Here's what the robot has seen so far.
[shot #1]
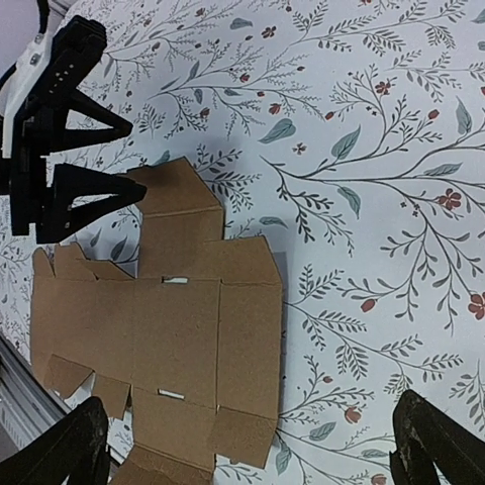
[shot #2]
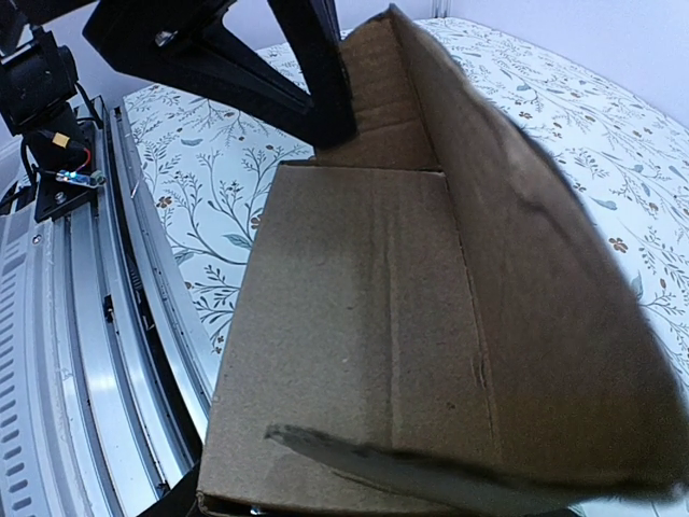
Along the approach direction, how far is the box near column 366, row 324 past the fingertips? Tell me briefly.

Around 0.6 cm to go.

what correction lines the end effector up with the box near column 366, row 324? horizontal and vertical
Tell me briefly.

Shift 0.3 cm to the right and 3.8 cm up.

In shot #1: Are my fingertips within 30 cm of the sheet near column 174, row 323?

yes

